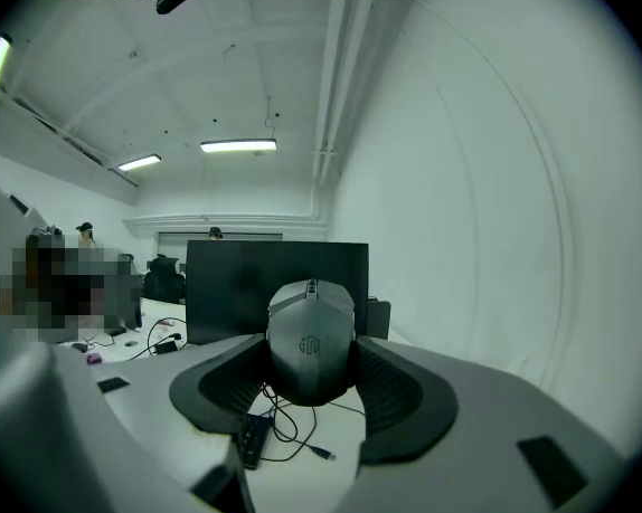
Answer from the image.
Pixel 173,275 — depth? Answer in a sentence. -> The distance between the lens and pixel 173,275 is 122 cm.
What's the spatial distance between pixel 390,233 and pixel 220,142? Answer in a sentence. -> Pixel 390,233 and pixel 220,142 sit about 256 cm from each other.
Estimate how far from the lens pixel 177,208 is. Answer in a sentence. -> Pixel 177,208 lies at roughly 309 cm from the camera.
